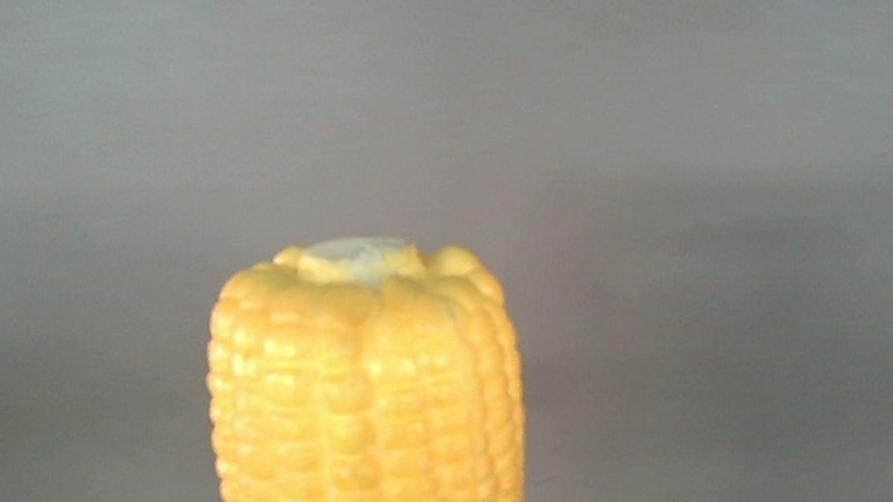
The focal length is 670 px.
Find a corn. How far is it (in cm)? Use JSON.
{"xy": [365, 362], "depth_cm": 10.8}
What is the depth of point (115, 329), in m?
0.371
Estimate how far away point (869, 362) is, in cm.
35.5
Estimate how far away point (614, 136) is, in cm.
32.2
